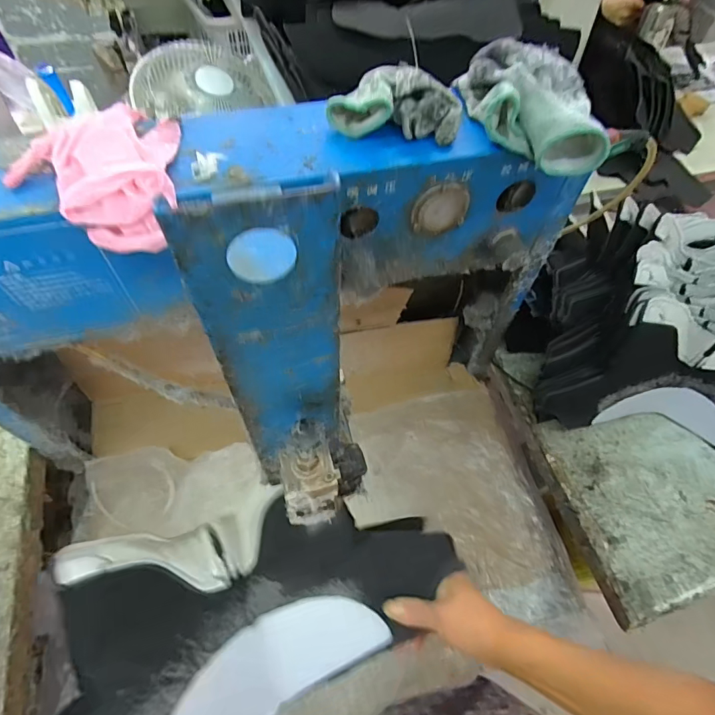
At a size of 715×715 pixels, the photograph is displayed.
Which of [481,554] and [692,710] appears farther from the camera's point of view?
[481,554]

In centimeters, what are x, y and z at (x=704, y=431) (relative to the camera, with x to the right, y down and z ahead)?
(51.5, 10.9, 65.0)

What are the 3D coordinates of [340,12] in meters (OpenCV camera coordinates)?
(-0.021, -0.450, 0.577)

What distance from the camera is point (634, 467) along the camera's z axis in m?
0.631

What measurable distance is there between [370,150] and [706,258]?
1.928ft

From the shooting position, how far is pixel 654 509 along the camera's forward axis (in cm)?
60.2

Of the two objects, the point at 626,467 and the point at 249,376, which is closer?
the point at 249,376

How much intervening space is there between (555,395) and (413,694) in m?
0.421

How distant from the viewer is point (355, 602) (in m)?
0.411

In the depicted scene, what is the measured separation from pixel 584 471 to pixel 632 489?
0.217ft

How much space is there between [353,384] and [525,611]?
1.477 feet

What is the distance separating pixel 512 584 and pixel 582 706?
0.288 metres

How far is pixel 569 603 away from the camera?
603mm

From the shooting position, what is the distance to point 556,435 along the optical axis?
658mm

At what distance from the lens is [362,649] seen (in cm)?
39.8

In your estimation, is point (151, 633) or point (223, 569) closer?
point (151, 633)

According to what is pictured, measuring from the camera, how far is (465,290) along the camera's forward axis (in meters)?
0.684

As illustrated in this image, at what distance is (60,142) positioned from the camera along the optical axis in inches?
13.28

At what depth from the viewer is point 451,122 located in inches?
15.32

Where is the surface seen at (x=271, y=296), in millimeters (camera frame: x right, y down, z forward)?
(-35, -25, 178)

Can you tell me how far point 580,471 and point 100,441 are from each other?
713mm

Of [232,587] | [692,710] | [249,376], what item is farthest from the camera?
[232,587]

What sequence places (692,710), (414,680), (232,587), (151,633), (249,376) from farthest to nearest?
(414,680)
(232,587)
(151,633)
(692,710)
(249,376)
